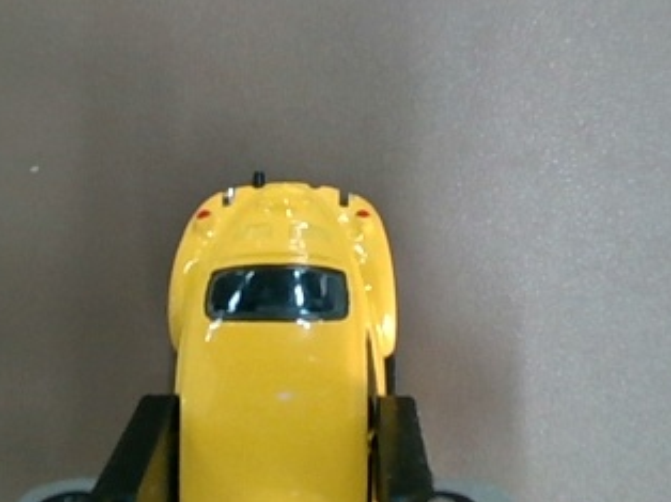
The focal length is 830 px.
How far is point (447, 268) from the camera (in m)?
0.17
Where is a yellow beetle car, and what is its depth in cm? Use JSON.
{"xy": [281, 289], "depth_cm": 14.2}
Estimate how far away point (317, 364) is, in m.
0.14
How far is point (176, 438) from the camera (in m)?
0.15
